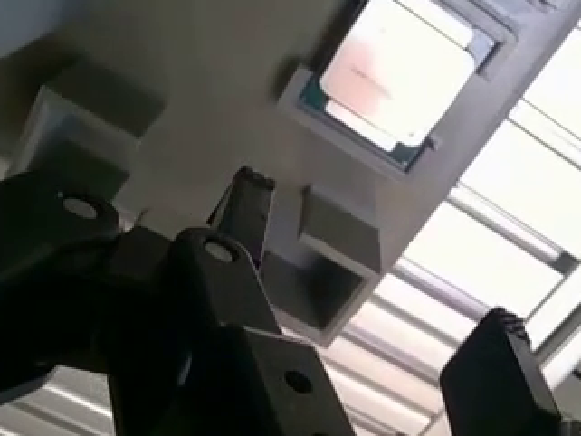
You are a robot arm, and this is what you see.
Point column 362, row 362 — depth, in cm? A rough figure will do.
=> Depth: 32 cm.
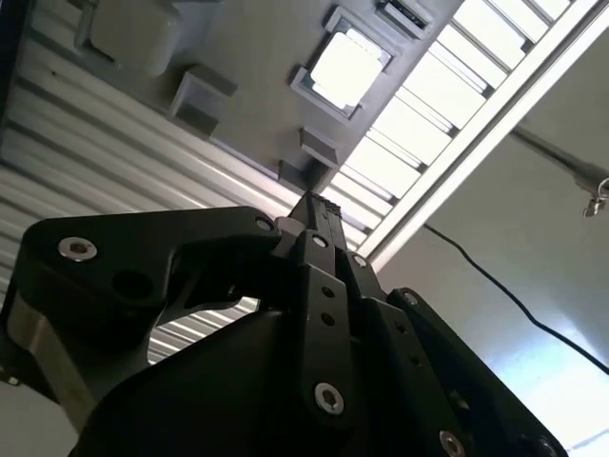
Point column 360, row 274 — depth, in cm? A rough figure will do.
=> Depth: 12 cm.
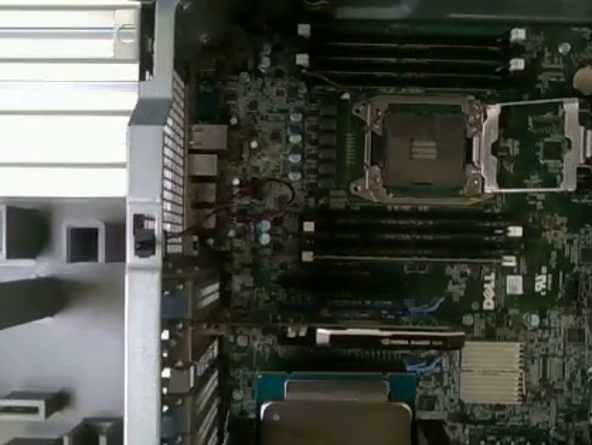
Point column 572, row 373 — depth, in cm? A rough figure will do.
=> Depth: 40 cm.
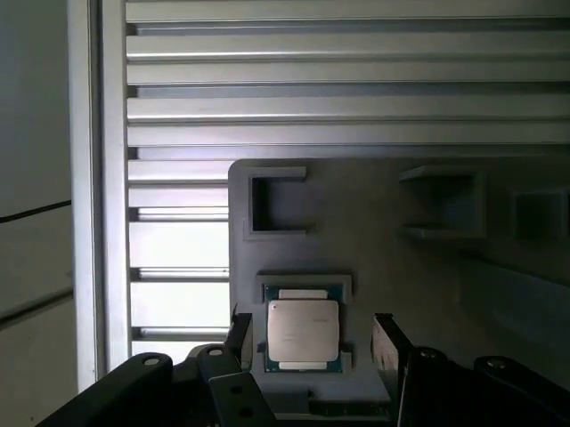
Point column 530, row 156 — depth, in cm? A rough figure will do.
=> Depth: 22 cm.
